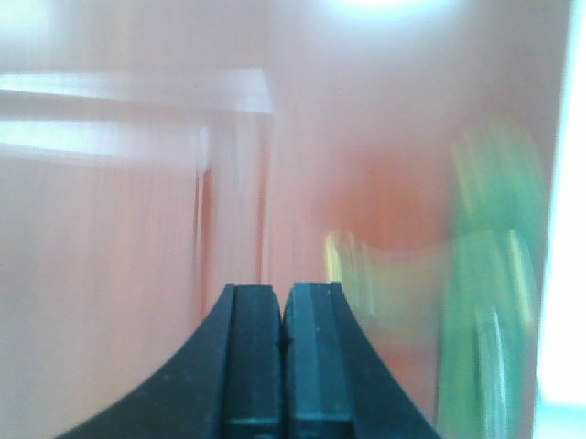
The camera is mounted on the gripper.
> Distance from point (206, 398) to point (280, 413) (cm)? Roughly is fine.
1 centimetre
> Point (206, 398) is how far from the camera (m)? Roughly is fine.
0.07 metres
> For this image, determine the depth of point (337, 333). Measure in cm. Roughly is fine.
9 centimetres
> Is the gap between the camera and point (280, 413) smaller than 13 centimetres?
yes
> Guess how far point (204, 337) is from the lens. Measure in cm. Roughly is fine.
8 centimetres
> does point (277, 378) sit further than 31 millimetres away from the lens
yes
